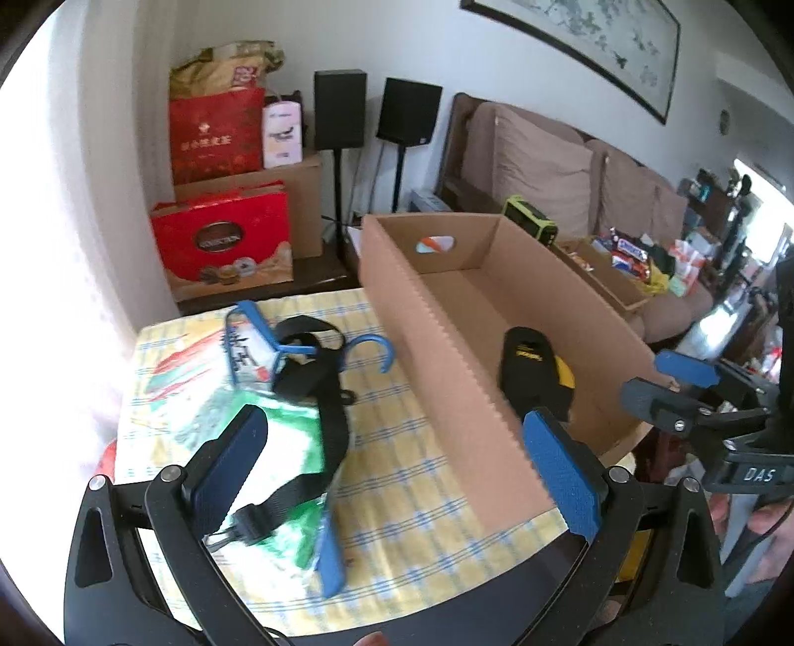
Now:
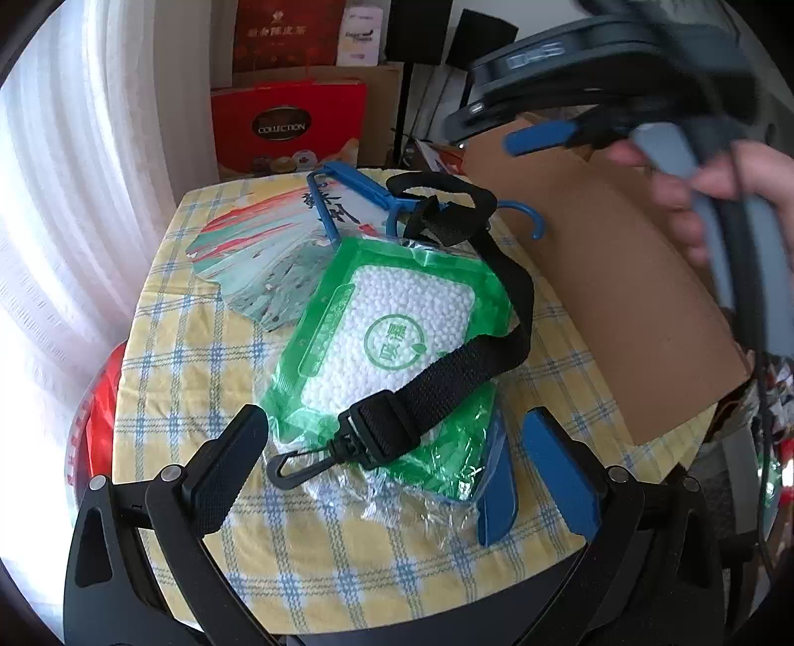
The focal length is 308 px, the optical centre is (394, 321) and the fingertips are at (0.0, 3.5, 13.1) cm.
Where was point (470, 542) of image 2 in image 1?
[318, 594]
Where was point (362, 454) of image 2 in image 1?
[243, 537]
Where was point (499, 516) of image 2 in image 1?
[330, 582]
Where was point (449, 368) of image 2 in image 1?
[284, 493]
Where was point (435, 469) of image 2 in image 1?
[283, 550]
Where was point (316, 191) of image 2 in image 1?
[229, 336]
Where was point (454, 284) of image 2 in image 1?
[297, 431]
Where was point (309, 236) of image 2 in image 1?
[222, 382]
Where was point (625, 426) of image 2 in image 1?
[475, 518]
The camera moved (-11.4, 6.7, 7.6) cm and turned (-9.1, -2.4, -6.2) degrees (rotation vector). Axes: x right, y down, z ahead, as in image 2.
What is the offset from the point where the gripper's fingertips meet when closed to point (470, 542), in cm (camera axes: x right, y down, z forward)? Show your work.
In image 1: (318, 594)
Lens distortion: too large to triangulate
Estimated depth ≈ 12.8 cm
Right of the camera ≈ 4.0 cm
Down from the camera ≈ 11.7 cm
From the fingertips = (right, down, depth) − fingertips = (4.0, 11.7, 12.8) − (0.0, 3.5, 13.1) = (4.0, 8.2, -0.3) cm
If I closed now, would that point be between the fingertips? no
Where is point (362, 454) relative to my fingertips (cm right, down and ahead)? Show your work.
In image 1: (243, 537)
Lens distortion: too large to triangulate
Estimated depth ≈ 13.1 cm
Right of the camera ≈ -1.5 cm
Down from the camera ≈ 6.1 cm
From the fingertips = (right, down, depth) − fingertips = (-1.5, 6.1, 13.1) − (0.0, 3.5, 13.1) = (-1.5, 2.6, 0.0) cm
If I closed now, would that point be between the fingertips? no
